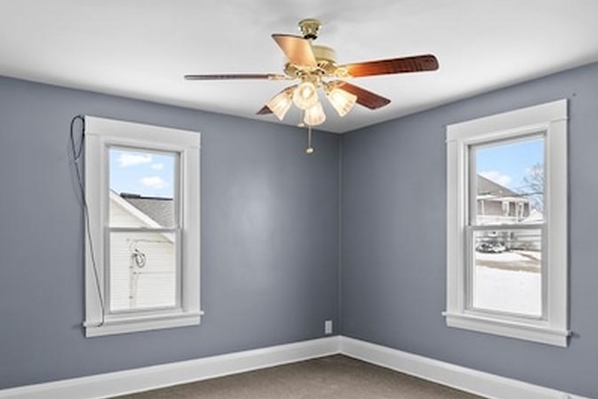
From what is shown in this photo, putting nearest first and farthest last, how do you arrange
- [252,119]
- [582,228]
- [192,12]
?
[192,12]
[582,228]
[252,119]

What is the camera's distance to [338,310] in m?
5.71

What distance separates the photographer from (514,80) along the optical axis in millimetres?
4039

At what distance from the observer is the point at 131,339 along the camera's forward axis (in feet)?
13.9

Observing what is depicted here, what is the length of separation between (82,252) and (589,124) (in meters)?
3.93

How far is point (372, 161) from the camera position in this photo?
541cm

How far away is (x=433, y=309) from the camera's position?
4685 millimetres

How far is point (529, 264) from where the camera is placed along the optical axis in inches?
160

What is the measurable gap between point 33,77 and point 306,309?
11.1ft

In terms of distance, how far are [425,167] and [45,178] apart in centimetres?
330

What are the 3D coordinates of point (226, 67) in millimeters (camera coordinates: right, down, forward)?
(-515, -926, 3648)

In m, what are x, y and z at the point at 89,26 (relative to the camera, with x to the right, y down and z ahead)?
(-1.21, -0.99, 2.98)

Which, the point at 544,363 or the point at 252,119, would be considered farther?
the point at 252,119

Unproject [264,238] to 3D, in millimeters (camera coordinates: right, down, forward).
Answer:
(-362, 413, 5201)

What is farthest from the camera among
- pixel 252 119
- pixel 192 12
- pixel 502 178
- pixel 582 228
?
pixel 252 119

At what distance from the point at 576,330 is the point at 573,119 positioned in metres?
1.52

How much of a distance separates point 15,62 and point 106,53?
0.70 metres

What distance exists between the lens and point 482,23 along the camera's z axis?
3003 millimetres

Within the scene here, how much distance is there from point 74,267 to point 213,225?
1.33 m

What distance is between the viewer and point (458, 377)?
435cm

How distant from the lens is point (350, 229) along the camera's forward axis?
5660 millimetres

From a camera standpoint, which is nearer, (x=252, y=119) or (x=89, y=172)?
(x=89, y=172)

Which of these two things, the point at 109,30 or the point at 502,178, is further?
the point at 502,178
